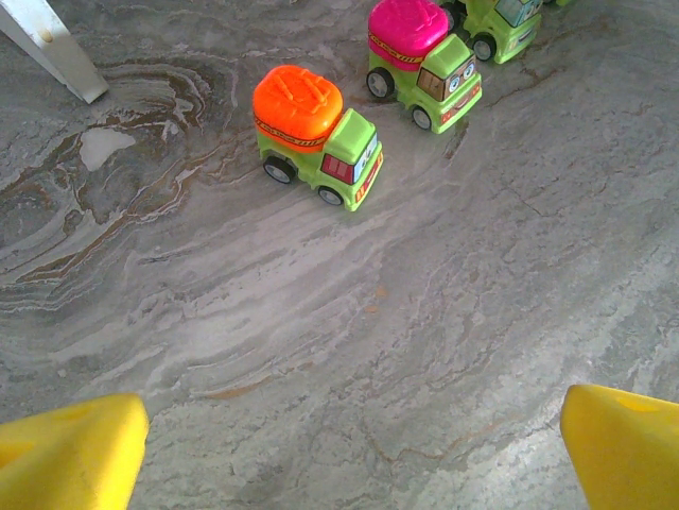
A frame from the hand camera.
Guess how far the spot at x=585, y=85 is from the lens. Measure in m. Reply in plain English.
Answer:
Roughly 0.194 m from the viewpoint.
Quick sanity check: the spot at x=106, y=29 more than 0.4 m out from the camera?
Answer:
No.
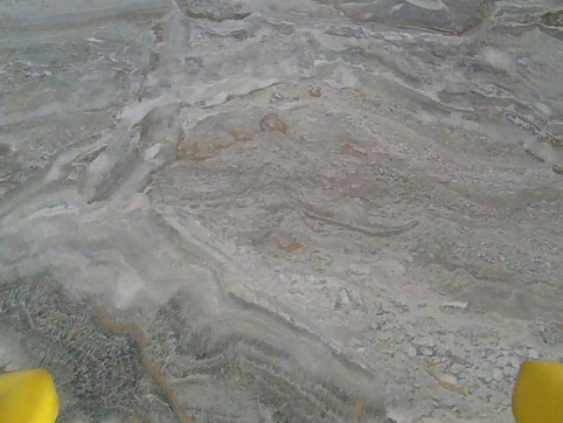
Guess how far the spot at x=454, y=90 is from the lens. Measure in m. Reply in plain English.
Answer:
Roughly 0.250 m from the viewpoint.
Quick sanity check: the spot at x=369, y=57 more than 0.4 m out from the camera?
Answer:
No.
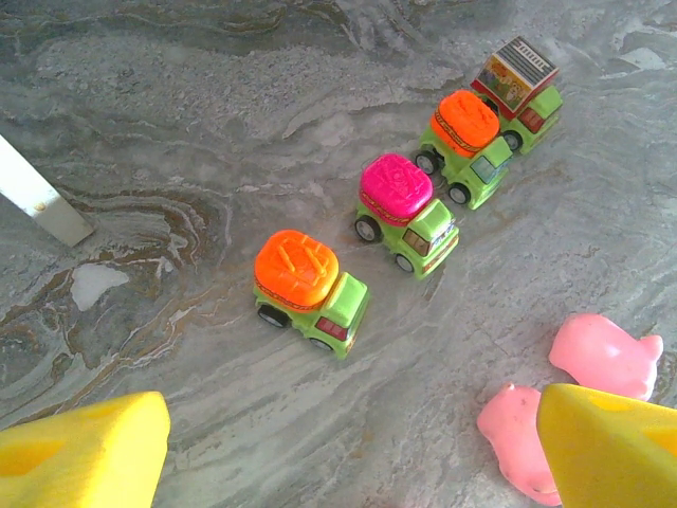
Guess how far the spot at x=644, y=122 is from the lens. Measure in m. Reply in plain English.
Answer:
Roughly 0.263 m from the viewpoint.
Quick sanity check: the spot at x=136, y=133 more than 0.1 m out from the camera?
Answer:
Yes.
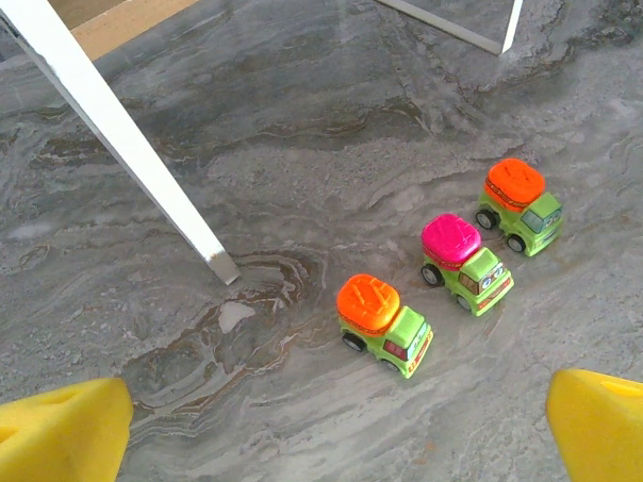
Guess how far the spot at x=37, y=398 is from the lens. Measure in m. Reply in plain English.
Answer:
Roughly 0.081 m from the viewpoint.
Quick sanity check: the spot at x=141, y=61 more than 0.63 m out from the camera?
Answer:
No.
